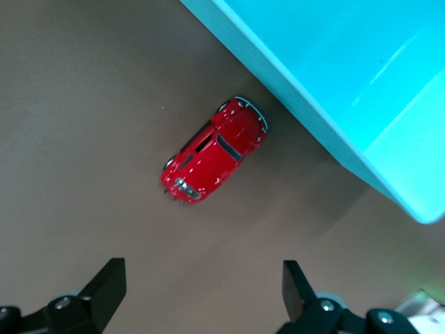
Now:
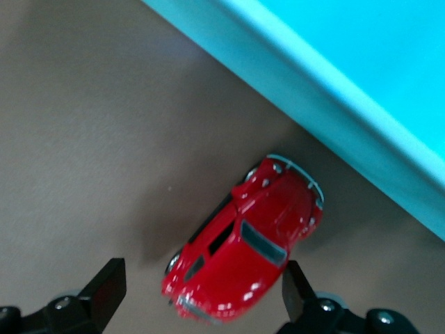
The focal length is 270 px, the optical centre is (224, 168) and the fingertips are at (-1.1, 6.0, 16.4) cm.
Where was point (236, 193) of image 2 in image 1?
[213, 119]
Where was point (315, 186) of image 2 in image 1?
[262, 119]
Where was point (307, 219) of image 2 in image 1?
[256, 137]
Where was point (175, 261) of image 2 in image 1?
[171, 162]
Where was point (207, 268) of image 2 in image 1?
[195, 161]
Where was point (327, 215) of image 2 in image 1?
[269, 140]
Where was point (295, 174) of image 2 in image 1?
[251, 110]
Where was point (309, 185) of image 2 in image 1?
[259, 118]
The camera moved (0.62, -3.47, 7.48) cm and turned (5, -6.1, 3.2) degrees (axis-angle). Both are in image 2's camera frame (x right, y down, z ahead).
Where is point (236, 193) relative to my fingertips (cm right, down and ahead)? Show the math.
In image 1: (213, 119)
Lens distortion: small
Corrected for the turn = (213, 119) rotated by (-5, 6.1, -3.2) degrees = (240, 143)
Parallax in y = 143 − 193 = -50 px
Pixels from centre = 143 − 168 = -25 px
Depth = (focal length × move down − pixels from centre × move ahead) ÷ parallax = (270 × (-3.47) − (-25) × 7.48) ÷ (-50) = (-936.9 − (-187)) ÷ (-50) = -749.9 ÷ (-50) = 15.0 cm
Right of the camera = (x − centre x) × depth ÷ focal length = (236 − 224) × 15.0 ÷ 270 = 0.7 cm
Down from the camera = (y − centre y) × depth ÷ focal length = (193 − 168) × 15.0 ÷ 270 = 1.4 cm
From the fingertips = (right, down, depth) − fingertips = (0.7, 1.4, 15.0) − (-1.1, 6.0, 16.4) = (1.8, -4.6, -1.4) cm
Between the fingers? no
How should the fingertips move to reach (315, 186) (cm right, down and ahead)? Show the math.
In image 1: (262, 119)
Lens distortion: small
Corrected for the turn = (262, 119) rotated by (-5, 6.1, -3.2) degrees = (289, 139)
Parallax in y = 139 − 186 = -47 px
Pixels from centre = 139 − 168 = -29 px
Depth = (focal length × move down − pixels from centre × move ahead) ÷ parallax = (270 × (-3.47) − (-29) × 7.48) ÷ (-47) = (-936.9 − (-216.92)) ÷ (-47) = -719.98 ÷ (-47) = 15.3 cm
Right of the camera = (x − centre x) × depth ÷ focal length = (315 − 224) × 15.3 ÷ 270 = 5.2 cm
Down from the camera = (y − centre y) × depth ÷ focal length = (186 − 168) × 15.3 ÷ 270 = 1.0 cm
From the fingertips = (right, down, depth) − fingertips = (5.2, 1.0, 15.3) − (-1.1, 6.0, 16.4) = (6.3, -5.0, -1.1) cm
Between the fingers? no
